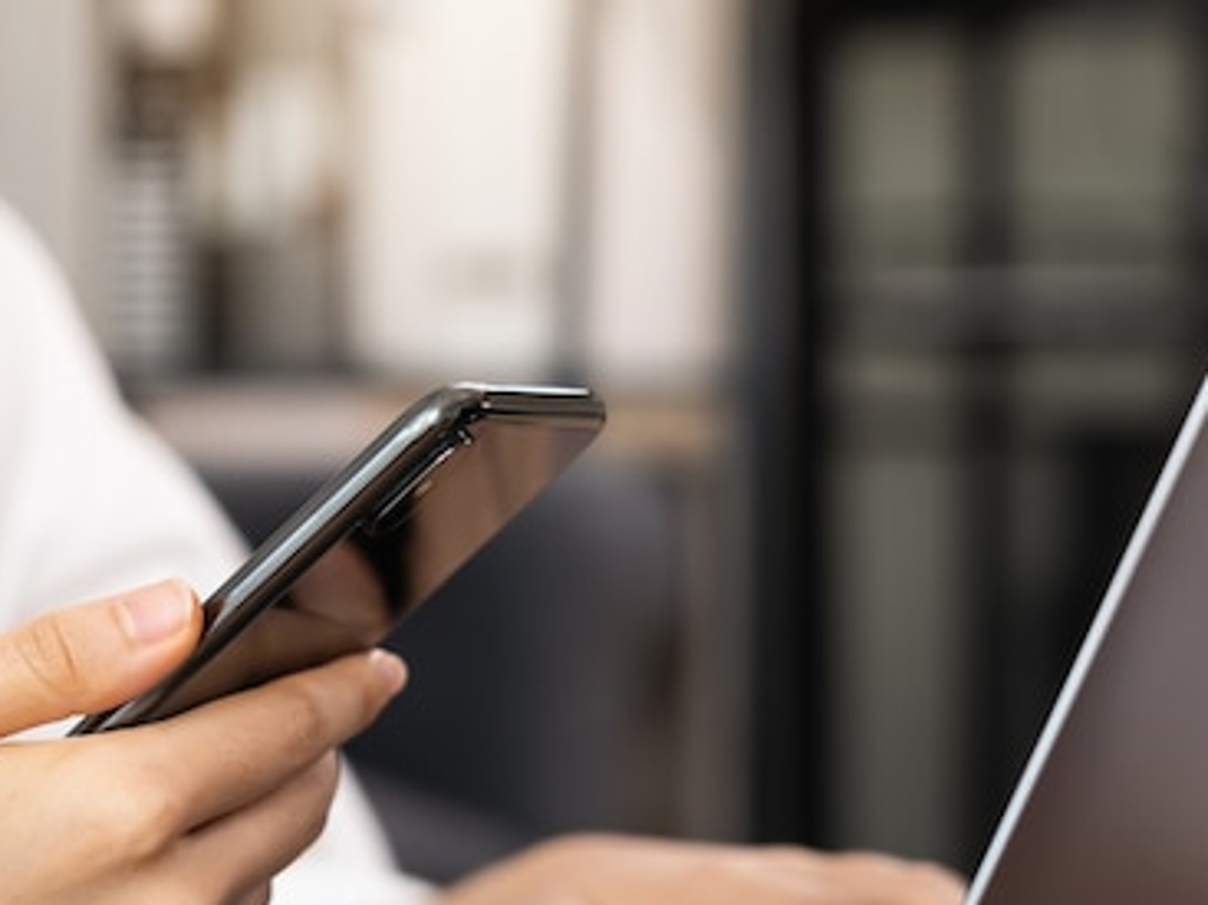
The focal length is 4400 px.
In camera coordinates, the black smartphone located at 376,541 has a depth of 956 millimeters.
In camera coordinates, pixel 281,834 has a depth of 1017 millimeters.
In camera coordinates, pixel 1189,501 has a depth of 892 millimeters.
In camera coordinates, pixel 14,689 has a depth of 952 millimeters.
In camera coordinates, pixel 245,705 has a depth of 988 millimeters.
